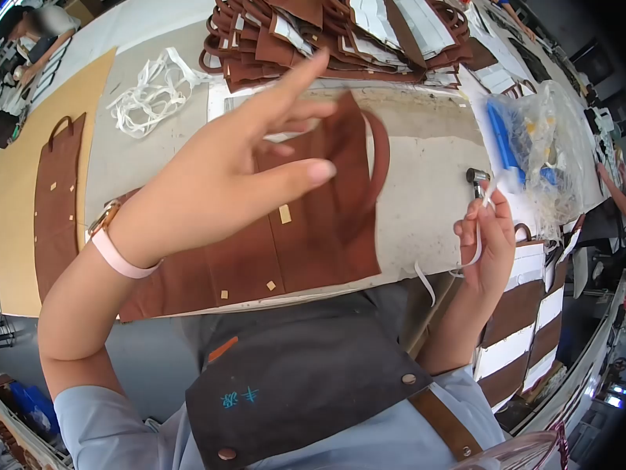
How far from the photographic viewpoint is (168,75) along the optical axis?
0.36 meters

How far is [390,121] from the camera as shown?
1.329ft

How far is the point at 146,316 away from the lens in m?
0.32

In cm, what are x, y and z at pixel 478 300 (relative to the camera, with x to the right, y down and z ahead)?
(20.4, 7.7, 23.5)

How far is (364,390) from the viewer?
0.20 metres

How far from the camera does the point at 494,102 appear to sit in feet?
1.32

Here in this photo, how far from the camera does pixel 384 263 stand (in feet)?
1.22

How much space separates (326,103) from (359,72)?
12.67 inches

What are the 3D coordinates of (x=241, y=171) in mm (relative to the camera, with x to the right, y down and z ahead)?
(-36, -32, 117)

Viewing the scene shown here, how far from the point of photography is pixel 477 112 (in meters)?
0.43

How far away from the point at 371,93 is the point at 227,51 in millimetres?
289

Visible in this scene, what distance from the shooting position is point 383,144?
0.18 m

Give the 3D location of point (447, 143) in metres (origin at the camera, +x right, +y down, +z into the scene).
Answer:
(0.280, -0.187, 0.415)

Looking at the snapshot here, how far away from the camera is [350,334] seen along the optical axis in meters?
0.26

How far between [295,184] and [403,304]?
43.1 centimetres
